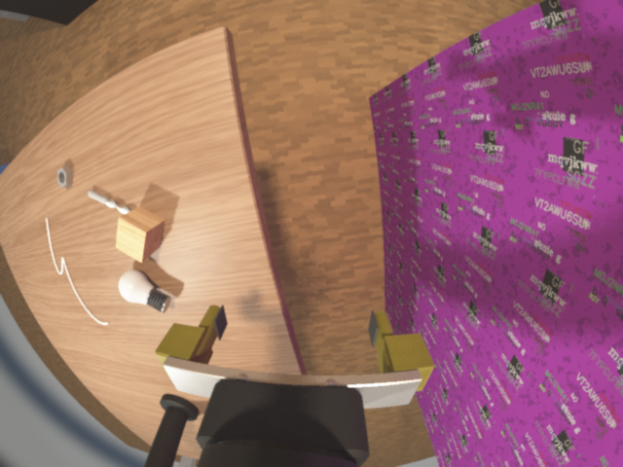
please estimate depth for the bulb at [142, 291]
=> 25.4 centimetres
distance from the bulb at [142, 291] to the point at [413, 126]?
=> 66.4 centimetres
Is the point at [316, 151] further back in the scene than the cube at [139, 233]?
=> Yes
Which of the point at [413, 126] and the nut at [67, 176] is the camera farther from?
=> The point at [413, 126]
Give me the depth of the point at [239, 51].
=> 83.1 centimetres
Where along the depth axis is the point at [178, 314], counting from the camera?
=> 30.5 centimetres
